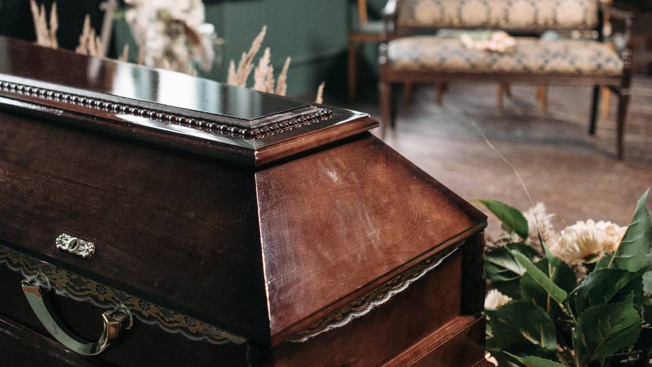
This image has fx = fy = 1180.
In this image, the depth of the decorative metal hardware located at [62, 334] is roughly 1.71 m.
